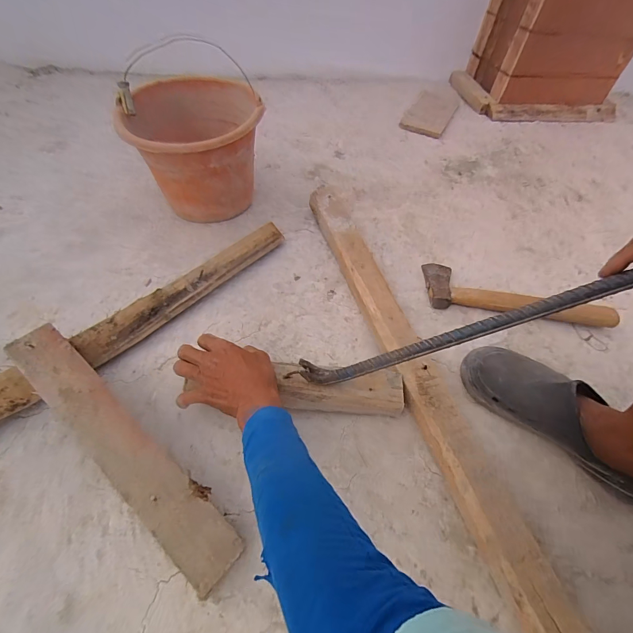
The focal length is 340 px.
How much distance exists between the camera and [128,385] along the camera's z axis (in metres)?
0.505

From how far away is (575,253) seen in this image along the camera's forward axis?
75.9 centimetres

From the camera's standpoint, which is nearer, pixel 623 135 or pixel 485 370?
pixel 485 370

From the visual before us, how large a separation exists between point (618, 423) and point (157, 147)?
731 millimetres

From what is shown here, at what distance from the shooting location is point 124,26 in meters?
1.390

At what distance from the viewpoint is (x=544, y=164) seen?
98.0 cm

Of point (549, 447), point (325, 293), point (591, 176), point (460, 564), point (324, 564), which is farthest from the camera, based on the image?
point (591, 176)

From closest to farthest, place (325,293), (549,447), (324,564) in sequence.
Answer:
(324,564)
(549,447)
(325,293)

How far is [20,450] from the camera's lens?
0.446 metres

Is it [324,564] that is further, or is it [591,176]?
[591,176]

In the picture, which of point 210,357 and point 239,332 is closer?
point 210,357

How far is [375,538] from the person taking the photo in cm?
42.1

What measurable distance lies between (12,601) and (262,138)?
102.6 centimetres

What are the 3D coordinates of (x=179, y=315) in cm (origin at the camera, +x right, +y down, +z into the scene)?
(-23.0, -0.2, 58.0)

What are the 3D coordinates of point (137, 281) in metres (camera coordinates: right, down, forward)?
(-0.325, -0.063, 0.627)

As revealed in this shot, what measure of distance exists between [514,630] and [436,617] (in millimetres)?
324

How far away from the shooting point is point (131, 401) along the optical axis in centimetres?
49.0

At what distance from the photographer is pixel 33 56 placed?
4.808 feet

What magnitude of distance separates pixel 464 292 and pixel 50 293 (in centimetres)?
72.8

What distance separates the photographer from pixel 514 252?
0.743 m

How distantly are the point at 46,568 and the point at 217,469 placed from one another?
19.8 centimetres

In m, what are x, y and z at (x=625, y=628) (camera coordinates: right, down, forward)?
(0.338, 0.341, 0.377)

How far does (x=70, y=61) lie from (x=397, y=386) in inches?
78.48
